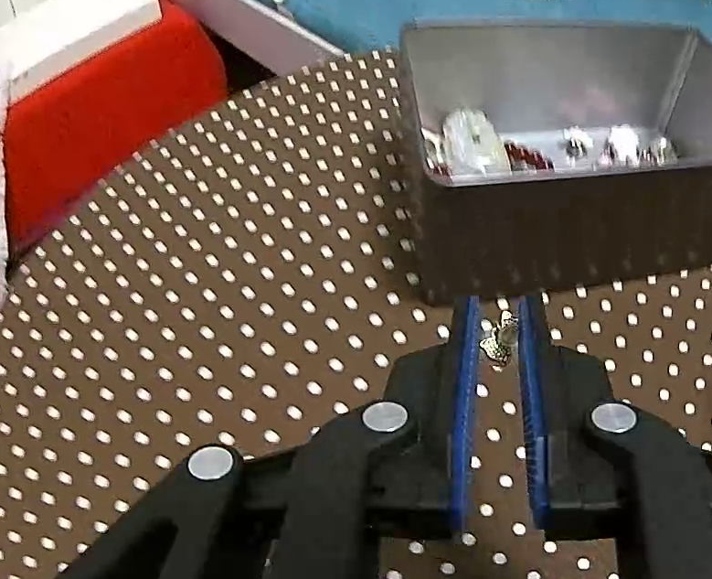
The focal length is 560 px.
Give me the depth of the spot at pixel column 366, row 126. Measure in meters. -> about 0.276 meters
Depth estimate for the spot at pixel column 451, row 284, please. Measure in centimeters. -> about 20.2 centimeters
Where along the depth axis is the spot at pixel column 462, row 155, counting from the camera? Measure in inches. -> about 9.5 inches
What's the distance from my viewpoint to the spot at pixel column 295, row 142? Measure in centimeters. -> about 27.1 centimeters
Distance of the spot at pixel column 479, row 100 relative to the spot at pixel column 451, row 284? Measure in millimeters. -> about 97 millimeters
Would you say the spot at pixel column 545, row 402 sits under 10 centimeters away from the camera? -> yes
